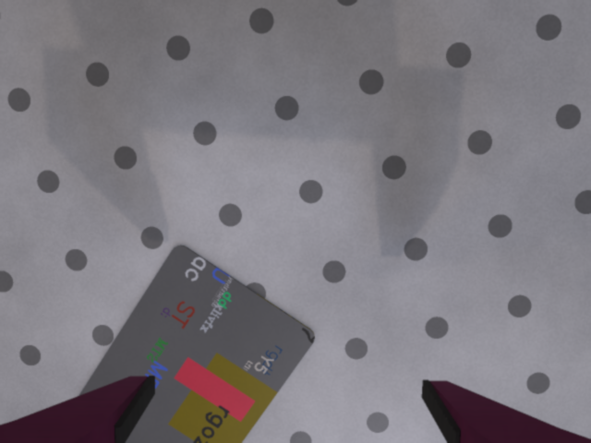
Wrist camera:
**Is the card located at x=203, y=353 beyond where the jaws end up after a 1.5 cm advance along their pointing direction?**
Yes.

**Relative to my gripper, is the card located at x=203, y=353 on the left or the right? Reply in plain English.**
With the gripper as reference, the card located at x=203, y=353 sits to the left.

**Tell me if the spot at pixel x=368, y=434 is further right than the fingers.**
Yes.

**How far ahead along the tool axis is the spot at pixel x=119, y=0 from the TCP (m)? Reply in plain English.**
Moving straight along its axis, the tool tip reaches the level of the spot at pixel x=119, y=0 after 0.038 m.

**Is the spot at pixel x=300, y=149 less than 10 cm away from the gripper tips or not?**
Yes.

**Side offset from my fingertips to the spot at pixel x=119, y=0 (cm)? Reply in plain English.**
The side offset from the fingertips to the spot at pixel x=119, y=0 works out to 5.1 cm left.

